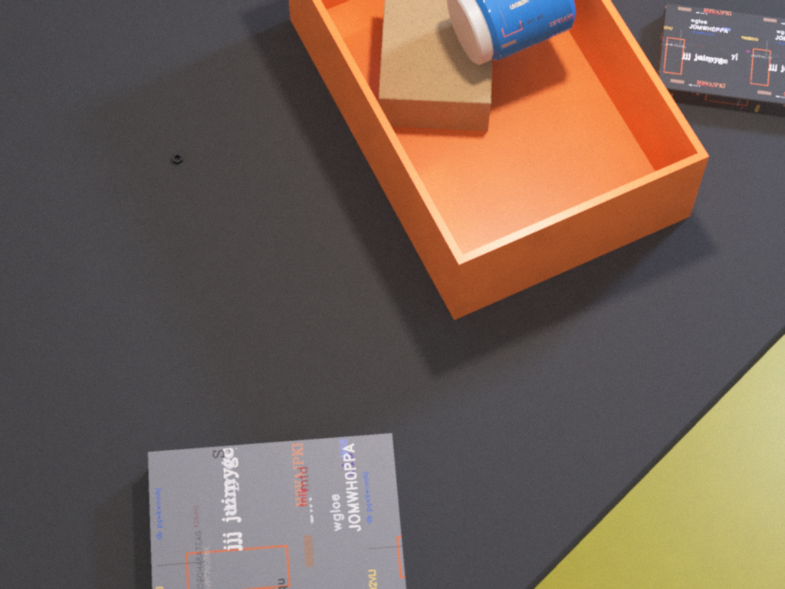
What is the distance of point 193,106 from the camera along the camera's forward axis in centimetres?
194.0

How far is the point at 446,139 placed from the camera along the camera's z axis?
1922mm

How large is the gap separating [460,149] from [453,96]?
6.2 cm

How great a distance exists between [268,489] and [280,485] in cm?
1.2

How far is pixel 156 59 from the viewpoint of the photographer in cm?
196.3

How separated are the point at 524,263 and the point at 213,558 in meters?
0.40

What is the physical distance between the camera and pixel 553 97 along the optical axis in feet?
6.38

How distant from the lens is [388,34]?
1911 mm

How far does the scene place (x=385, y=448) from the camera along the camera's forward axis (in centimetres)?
175.1

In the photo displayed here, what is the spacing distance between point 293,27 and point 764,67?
0.48 metres

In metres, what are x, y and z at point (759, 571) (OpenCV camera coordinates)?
(0.517, 0.391, 2.701)

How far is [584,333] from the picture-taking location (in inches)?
72.22

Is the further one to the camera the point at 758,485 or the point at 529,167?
the point at 758,485

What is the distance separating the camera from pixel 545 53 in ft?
6.45

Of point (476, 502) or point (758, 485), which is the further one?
point (758, 485)

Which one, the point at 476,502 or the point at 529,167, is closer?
the point at 476,502

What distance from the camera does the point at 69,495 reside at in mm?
1761

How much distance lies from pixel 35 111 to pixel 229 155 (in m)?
0.20

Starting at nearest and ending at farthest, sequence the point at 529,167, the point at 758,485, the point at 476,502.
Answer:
the point at 476,502 < the point at 529,167 < the point at 758,485

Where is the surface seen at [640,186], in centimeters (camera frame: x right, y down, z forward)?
(22.9, -9.9, 176.9)

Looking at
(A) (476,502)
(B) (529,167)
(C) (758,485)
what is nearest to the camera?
(A) (476,502)

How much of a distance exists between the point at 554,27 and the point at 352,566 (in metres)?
0.56

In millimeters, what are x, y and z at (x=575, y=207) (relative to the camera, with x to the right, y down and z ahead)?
(168, -80, 1757)
